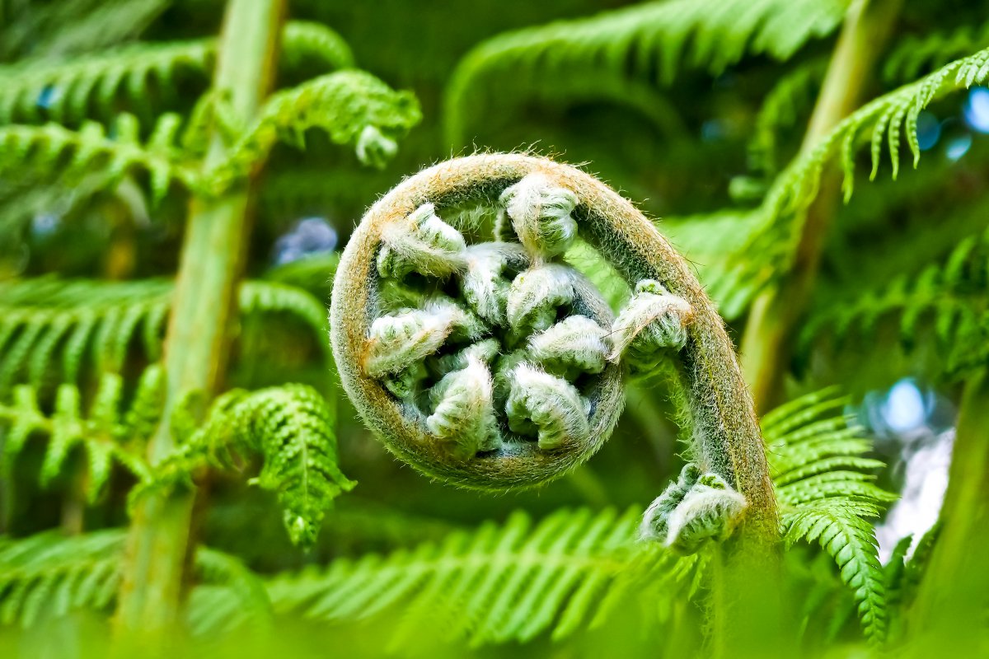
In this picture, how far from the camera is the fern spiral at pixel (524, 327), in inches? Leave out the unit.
15.3
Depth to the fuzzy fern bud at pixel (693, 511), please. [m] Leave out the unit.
0.362
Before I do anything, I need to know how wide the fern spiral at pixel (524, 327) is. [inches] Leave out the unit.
3.4
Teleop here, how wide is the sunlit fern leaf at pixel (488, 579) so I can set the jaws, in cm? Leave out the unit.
4.4
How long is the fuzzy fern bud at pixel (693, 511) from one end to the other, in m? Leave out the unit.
0.026
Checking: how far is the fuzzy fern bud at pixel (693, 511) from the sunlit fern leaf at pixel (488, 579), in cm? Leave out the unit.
20.9
